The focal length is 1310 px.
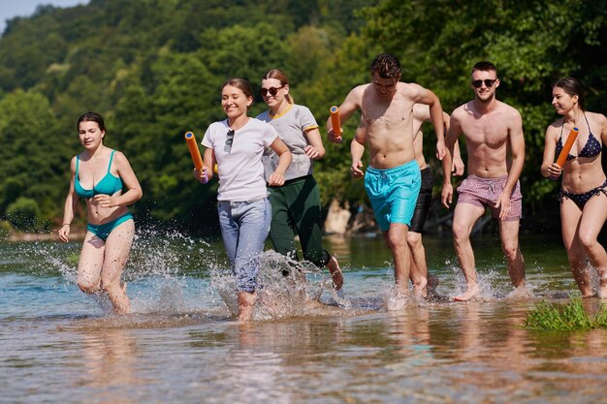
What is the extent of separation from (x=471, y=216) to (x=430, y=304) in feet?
3.27

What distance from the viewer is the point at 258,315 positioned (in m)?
11.5

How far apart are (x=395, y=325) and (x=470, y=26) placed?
92.5 feet

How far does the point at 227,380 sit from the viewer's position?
745 centimetres

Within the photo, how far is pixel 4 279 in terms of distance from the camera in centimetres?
2070

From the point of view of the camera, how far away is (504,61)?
32375 millimetres

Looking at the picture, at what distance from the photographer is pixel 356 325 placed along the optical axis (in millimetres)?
10297

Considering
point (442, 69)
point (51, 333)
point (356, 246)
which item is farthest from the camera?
point (442, 69)

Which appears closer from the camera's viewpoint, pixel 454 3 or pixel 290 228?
pixel 290 228

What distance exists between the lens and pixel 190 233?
60.0 metres

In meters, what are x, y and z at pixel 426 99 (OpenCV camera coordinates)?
(1.13, -0.95, 12.11)

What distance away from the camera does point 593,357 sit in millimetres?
7613

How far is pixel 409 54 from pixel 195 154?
1549 inches

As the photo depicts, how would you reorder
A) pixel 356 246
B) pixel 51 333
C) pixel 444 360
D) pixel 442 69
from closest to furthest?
1. pixel 444 360
2. pixel 51 333
3. pixel 356 246
4. pixel 442 69

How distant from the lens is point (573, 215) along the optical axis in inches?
482

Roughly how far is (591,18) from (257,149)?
21.6 m

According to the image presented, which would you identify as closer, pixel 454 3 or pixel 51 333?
pixel 51 333

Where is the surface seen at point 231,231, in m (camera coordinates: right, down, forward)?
(-0.62, 0.25, 11.25)

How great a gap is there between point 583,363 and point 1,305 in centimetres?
958

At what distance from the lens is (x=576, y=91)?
39.5 feet

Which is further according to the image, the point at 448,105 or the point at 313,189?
the point at 448,105

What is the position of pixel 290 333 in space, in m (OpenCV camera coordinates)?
(-0.10, 0.99, 9.83)

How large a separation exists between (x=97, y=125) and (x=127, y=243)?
1.12 m
